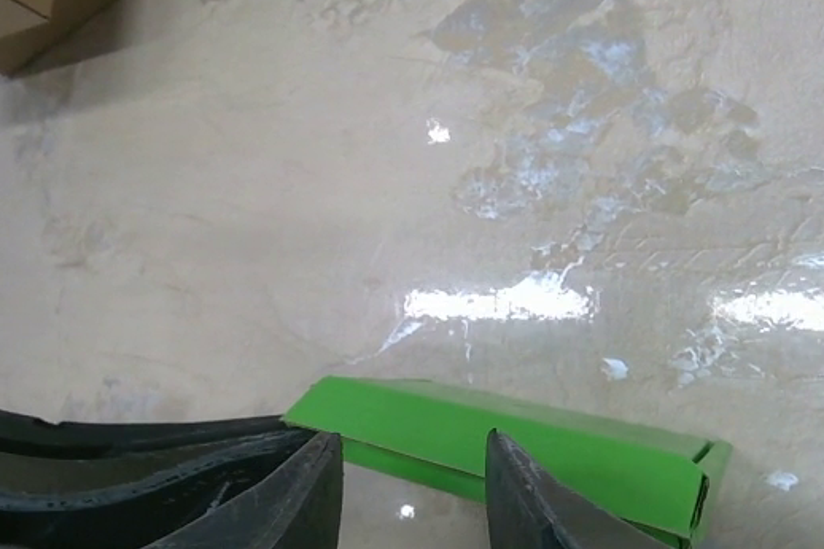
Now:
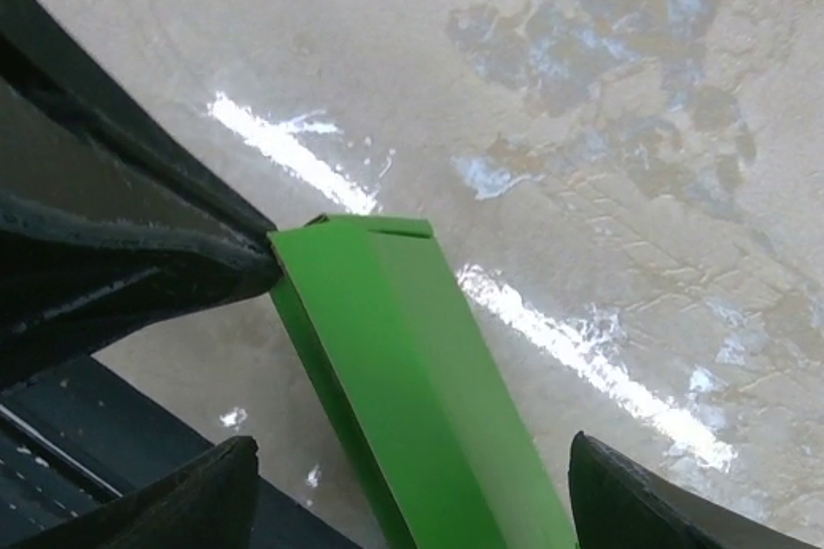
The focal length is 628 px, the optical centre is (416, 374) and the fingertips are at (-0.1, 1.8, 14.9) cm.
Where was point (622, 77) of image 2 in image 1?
[599, 142]
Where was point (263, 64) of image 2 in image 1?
[355, 313]
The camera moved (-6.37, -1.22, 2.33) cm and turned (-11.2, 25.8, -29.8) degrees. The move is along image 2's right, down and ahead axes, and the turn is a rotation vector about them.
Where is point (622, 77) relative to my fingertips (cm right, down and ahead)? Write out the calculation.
In image 1: (599, 142)
Lens distortion: small
With the camera's turn undone = (599, 142) rotated by (11.2, -25.8, 29.8) degrees = (449, 71)
Parallax in x = 449 − 622 = -173 px
Pixels from centre = 449 − 416 = 33 px
Depth = (focal length × move right − pixels from centre × move ahead) ÷ parallax = (628 × (-6.37) − 33 × 2.33) ÷ (-173) = (-4000.36 − 76.89) ÷ (-173) = -4077.25 ÷ (-173) = 23.6 cm
Right of the camera ≈ 7.8 cm
Down from the camera ≈ -11.3 cm
Offset = (right, down, depth) − fingertips = (7.8, -11.3, 23.6) − (-0.1, 1.8, 14.9) = (7.9, -13.1, 8.7) cm
Would closing now pinch that exact spot? no
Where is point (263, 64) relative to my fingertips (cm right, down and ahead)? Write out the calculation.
In image 1: (355, 313)
Lens distortion: small
With the camera's turn undone = (355, 313) rotated by (11.2, -25.8, 29.8) degrees = (123, 60)
Parallax in x = 123 − 263 = -140 px
Pixels from centre = 123 − 416 = -293 px
Depth = (focal length × move right − pixels from centre × move ahead) ÷ parallax = (628 × (-6.37) − (-293) × 2.33) ÷ (-140) = (-4000.36 − (-682.69)) ÷ (-140) = -3317.67 ÷ (-140) = 23.7 cm
Right of the camera ≈ -5.9 cm
Down from the camera ≈ -11.8 cm
Offset = (right, down, depth) − fingertips = (-5.9, -11.8, 23.7) − (-0.1, 1.8, 14.9) = (-5.8, -13.6, 8.8) cm
Would closing now pinch that exact spot? no
